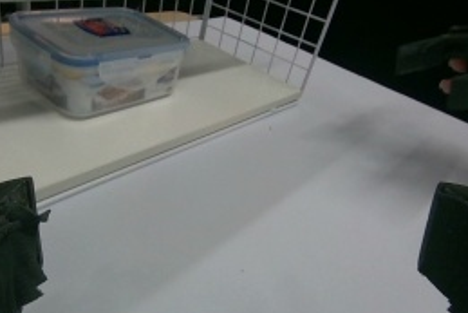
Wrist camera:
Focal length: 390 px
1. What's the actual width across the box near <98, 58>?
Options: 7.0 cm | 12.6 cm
12.6 cm
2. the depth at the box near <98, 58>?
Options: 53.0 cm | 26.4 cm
26.4 cm
